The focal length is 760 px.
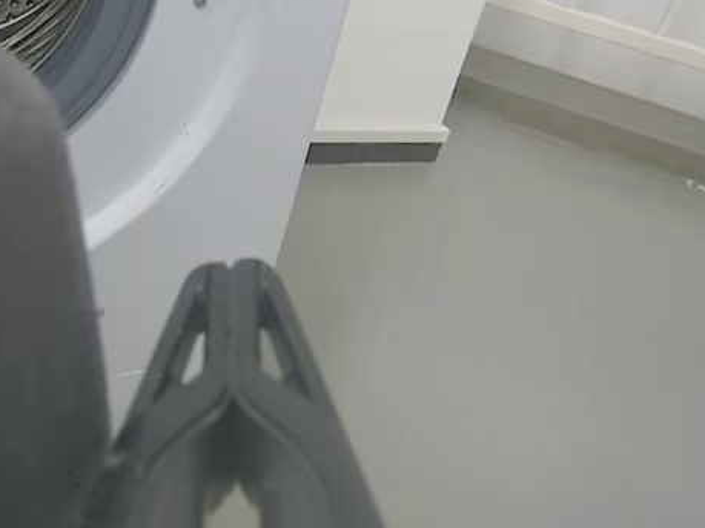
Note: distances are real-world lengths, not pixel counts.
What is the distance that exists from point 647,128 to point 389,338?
3.777 ft

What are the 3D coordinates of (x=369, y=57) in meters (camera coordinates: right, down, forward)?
(0.026, -0.354, 1.290)

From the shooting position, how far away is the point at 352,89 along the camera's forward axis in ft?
4.284

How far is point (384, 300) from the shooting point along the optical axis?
109.0 cm

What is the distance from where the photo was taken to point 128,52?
0.475 metres

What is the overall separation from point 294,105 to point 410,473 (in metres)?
0.468

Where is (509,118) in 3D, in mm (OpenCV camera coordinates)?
(362, -345, 1834)

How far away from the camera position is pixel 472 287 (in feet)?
3.871

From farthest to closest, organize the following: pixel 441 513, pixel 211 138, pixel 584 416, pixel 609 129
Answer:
pixel 609 129
pixel 584 416
pixel 441 513
pixel 211 138

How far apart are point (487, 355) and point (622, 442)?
0.192 meters

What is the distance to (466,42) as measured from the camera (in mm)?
1395

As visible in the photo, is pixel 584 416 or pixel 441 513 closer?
pixel 441 513

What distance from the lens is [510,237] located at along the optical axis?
4.420ft

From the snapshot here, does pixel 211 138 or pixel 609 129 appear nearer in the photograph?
pixel 211 138

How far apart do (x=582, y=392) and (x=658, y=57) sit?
1.089m

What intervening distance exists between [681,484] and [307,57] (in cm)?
72.3

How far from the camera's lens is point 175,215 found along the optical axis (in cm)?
54.6

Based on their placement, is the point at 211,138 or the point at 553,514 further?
the point at 553,514

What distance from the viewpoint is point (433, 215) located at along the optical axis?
1.339 meters

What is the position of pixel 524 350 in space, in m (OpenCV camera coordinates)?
(0.231, 0.118, 1.083)

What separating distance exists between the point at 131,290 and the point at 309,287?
1.640ft

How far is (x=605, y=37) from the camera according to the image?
1.851m

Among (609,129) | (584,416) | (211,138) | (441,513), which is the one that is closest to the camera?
(211,138)
